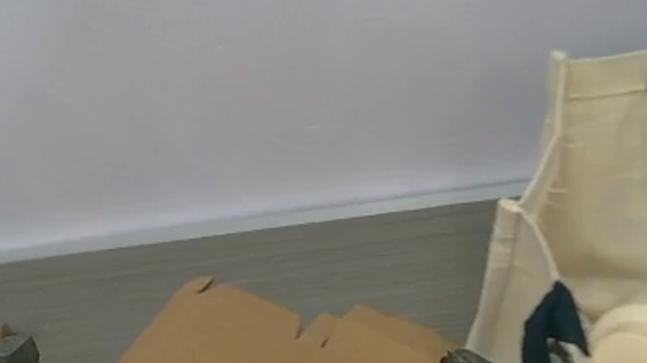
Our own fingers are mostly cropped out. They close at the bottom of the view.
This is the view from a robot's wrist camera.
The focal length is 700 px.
How far to the left or right of where the gripper is pointing is the lid seen at (633, 360)?
Answer:
Right 24.8cm
Tool tip moves 25cm along its heading. Still short of the lid seen at (633, 360) afterwards?
Answer:
No
